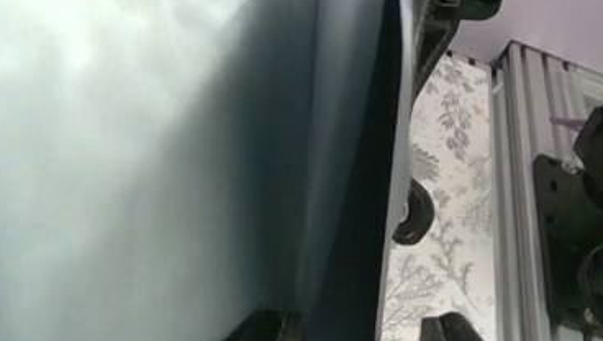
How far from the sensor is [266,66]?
0.271 feet

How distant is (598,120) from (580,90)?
30.6 centimetres

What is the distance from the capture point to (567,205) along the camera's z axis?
24.66 inches

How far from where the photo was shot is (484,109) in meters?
0.76

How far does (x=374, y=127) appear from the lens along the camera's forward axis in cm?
8.9

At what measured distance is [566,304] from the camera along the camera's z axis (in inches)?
23.16

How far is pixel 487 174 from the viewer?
0.68 m

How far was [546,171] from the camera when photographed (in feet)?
2.31

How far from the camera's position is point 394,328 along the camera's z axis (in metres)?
0.53

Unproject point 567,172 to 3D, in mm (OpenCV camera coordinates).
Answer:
(270, 2, 704)

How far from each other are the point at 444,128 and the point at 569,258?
6.91 inches

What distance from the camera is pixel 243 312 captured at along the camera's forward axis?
91 millimetres

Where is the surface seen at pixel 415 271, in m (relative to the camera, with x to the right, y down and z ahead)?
(0.092, 0.079, 0.572)

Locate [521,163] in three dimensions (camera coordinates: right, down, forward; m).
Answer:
(0.225, -0.008, 0.710)
